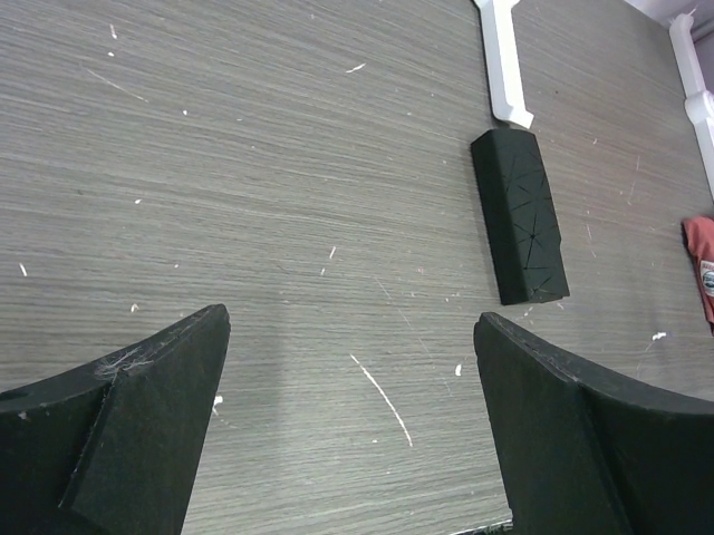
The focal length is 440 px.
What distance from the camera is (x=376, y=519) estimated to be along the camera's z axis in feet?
0.93

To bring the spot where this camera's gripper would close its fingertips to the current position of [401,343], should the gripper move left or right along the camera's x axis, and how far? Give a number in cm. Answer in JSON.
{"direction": "right", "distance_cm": 3.5}

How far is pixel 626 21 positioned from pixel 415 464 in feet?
2.49

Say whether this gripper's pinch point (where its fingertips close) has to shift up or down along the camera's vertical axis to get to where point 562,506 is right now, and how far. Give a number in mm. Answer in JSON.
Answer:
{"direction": "down", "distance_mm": 31}

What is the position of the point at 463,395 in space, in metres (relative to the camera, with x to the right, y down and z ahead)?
(0.084, 0.099, 0.341)

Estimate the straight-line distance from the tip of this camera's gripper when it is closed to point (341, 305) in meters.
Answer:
0.16

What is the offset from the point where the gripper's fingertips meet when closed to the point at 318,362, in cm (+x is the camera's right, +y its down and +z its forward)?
(-2.3, 4.5, 14.2)

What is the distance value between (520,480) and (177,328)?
0.10 meters

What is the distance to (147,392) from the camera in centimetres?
9.2

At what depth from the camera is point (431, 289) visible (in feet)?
1.16

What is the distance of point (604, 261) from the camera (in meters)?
0.48

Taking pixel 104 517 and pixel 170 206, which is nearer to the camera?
pixel 104 517

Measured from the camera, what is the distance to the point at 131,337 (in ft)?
0.79

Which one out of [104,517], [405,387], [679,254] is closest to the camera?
[104,517]

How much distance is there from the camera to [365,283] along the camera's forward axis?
1.064 feet

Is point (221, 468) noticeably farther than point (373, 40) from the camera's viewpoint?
No

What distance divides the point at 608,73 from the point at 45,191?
2.247ft

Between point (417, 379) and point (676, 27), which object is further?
point (676, 27)

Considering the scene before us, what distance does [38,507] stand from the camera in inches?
2.55

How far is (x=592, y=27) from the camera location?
622 millimetres

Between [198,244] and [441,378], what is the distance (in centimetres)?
20.2

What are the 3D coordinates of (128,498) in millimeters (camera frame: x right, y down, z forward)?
(-45, 45, 85)

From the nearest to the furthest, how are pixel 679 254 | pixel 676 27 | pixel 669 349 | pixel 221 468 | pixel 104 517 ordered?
pixel 104 517 < pixel 221 468 < pixel 669 349 < pixel 679 254 < pixel 676 27

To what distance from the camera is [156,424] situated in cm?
9.7

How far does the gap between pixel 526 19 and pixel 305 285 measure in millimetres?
469

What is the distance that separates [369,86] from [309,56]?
5.7 centimetres

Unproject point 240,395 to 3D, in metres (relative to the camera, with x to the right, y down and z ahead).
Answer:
(-0.070, 0.076, 0.262)
